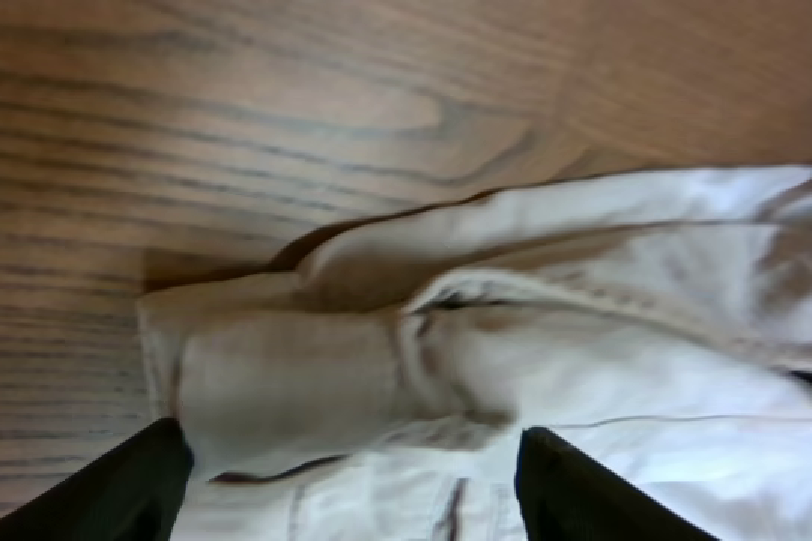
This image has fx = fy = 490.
To line up with the cloth @ x=602, y=308, the gripper must shift right.
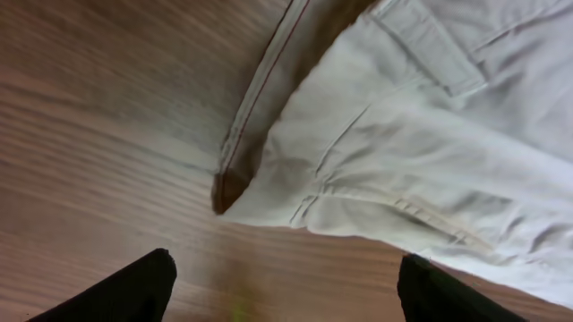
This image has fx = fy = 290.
To line up with the pale cloth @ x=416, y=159, the gripper must shift right.
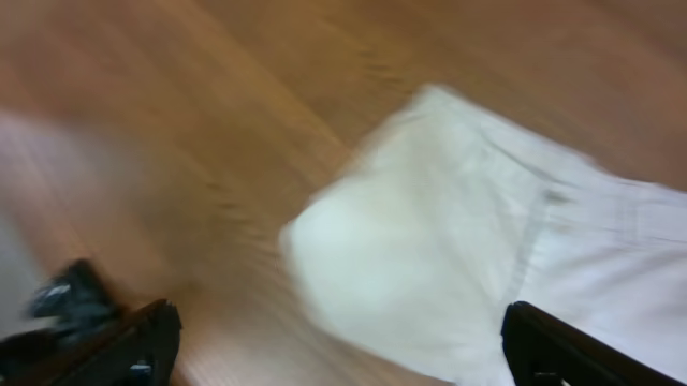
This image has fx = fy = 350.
To line up with the pale cloth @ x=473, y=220, the gripper must shift right.
